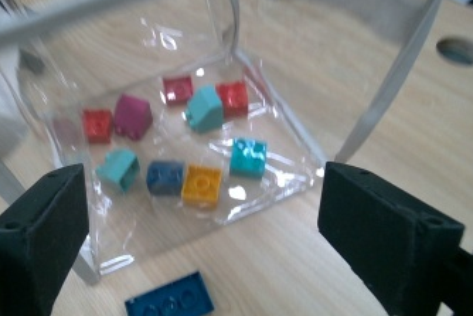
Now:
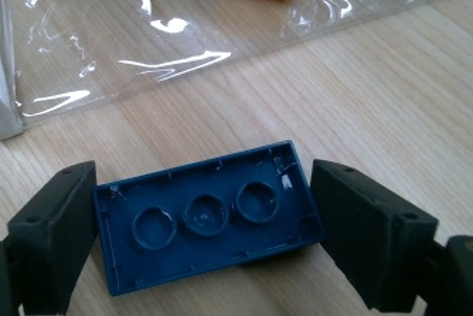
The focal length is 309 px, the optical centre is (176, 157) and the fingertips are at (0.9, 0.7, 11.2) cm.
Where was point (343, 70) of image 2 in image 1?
[239, 241]
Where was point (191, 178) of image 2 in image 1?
[162, 291]
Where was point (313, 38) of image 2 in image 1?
[226, 226]
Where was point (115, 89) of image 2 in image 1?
[137, 256]
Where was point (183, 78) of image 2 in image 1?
[167, 250]
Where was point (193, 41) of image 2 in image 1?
[170, 230]
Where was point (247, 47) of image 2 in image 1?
[194, 231]
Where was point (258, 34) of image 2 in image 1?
[200, 224]
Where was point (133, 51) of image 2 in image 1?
[145, 237]
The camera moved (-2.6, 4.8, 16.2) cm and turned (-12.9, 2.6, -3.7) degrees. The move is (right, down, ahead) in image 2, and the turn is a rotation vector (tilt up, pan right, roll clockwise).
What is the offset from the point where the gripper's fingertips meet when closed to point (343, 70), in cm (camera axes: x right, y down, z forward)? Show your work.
Same point in image 1: (239, 241)
Lens distortion: small
With the camera's turn undone = (239, 241) rotated by (12.9, -2.6, 3.7) degrees = (219, 172)
Parallax in x = 219 − 343 = -124 px
Pixels from centre = 219 − 176 = 43 px
Depth = (focal length × move right − pixels from centre × move ahead) ÷ parallax = (309 × (-2.6) − 43 × 16.2) ÷ (-124) = (-803.4 − 696.6) ÷ (-124) = -1500 ÷ (-124) = 12.1 cm
Right of the camera = (x − centre x) × depth ÷ focal length = (343 − 176) × 12.1 ÷ 309 = 6.5 cm
Down from the camera = (y − centre y) × depth ÷ focal length = (70 − 157) × 12.1 ÷ 309 = -3.4 cm
From the fingertips = (right, down, depth) − fingertips = (6.5, -3.4, 12.1) − (0.9, 0.7, 11.2) = (5.6, -4.1, 0.9) cm
If I closed now, would that point be between the fingertips? no
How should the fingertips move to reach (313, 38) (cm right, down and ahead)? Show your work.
Same point in image 1: (226, 226)
Lens distortion: small
With the camera's turn undone = (226, 226) rotated by (12.9, -2.6, 3.7) degrees = (208, 158)
Parallax in y = 158 − 38 = 120 px
Pixels from centre = 158 − 157 = 1 px
Depth = (focal length × move down − pixels from centre × move ahead) ÷ parallax = (309 × 4.8 − 1 × 16.2) ÷ 120 = (1483.2 − 16.2) ÷ 120 = 1467 ÷ 120 = 12.2 cm
Right of the camera = (x − centre x) × depth ÷ focal length = (313 − 176) × 12.2 ÷ 309 = 5.4 cm
Down from the camera = (y − centre y) × depth ÷ focal length = (38 − 157) × 12.2 ÷ 309 = -4.7 cm
From the fingertips = (right, down, depth) − fingertips = (5.4, -4.7, 12.2) − (0.9, 0.7, 11.2) = (4.5, -5.4, 1.0) cm
If I closed now, would that point be between the fingertips? no
